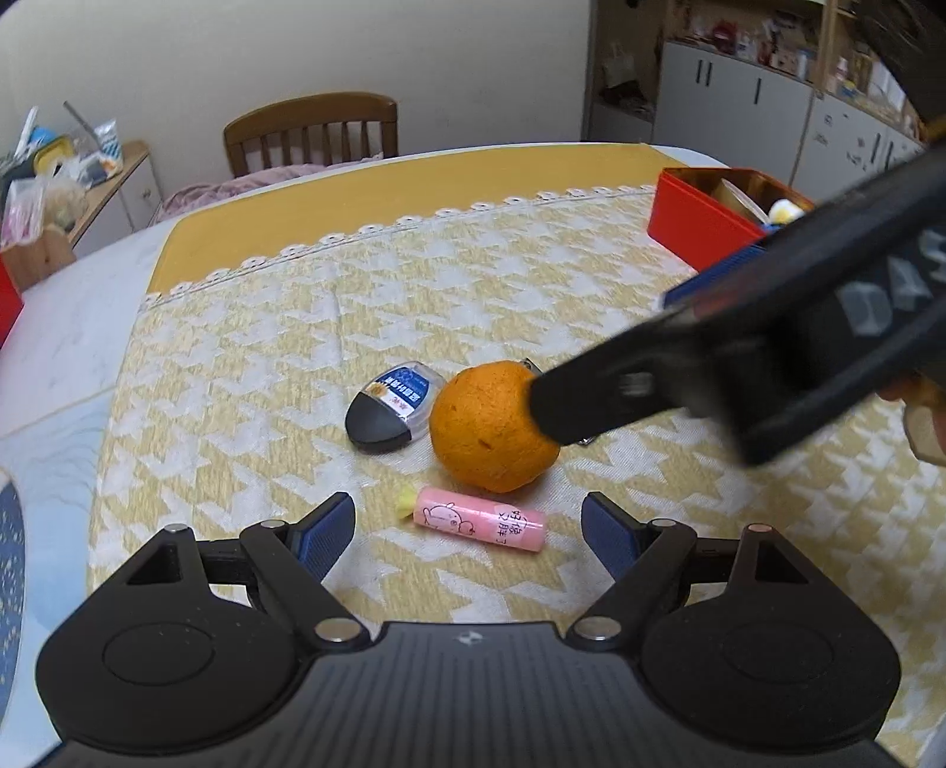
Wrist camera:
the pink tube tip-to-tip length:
2 in
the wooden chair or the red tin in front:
The red tin
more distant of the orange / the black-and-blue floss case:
The black-and-blue floss case
